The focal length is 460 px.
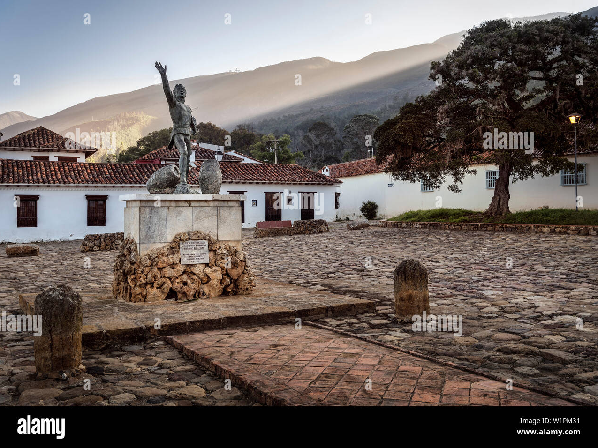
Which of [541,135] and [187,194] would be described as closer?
[187,194]

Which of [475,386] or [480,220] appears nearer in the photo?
[475,386]

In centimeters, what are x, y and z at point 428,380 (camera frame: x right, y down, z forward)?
(92, 110, 326)

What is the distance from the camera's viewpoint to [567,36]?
18006 millimetres

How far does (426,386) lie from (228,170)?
25.8 meters

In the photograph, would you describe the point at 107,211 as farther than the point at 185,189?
Yes

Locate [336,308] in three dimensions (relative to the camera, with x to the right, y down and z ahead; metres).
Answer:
(0.45, 1.02, 5.60)

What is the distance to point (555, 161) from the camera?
58.4 feet

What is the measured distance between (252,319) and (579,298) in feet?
14.4

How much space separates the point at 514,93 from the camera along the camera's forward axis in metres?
19.4

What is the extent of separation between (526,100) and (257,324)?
18.9 m

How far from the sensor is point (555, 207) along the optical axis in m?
22.8

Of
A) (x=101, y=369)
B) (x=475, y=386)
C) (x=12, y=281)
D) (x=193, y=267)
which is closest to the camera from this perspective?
(x=475, y=386)

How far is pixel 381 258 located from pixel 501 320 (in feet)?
20.4

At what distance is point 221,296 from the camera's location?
6425 millimetres

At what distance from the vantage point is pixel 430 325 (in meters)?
4.99

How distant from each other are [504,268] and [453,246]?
4691mm

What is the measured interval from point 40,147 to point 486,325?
2967 cm

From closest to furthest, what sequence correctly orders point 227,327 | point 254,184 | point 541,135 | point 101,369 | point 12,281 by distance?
point 101,369
point 227,327
point 12,281
point 541,135
point 254,184

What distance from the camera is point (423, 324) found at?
198 inches

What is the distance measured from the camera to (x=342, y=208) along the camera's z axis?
123 feet

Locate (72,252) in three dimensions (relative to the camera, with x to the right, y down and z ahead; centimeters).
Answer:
(-761, 95, 1553)

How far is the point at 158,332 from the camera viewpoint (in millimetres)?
4667
